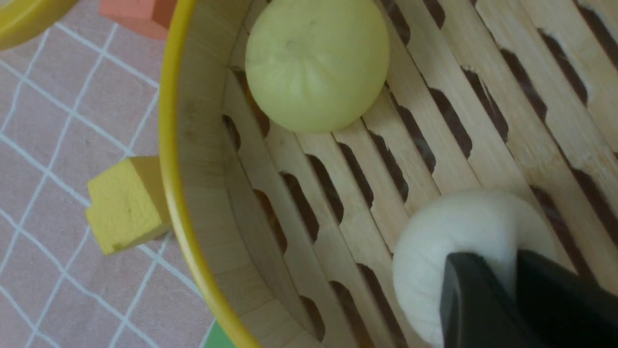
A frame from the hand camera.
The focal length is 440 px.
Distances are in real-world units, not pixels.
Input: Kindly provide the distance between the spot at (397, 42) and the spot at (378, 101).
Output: 0.024 metres
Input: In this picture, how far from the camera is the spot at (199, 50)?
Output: 0.179 metres
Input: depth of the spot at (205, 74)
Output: 0.185 metres
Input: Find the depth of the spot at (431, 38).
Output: 0.171 metres
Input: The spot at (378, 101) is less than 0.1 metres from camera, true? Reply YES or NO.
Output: NO
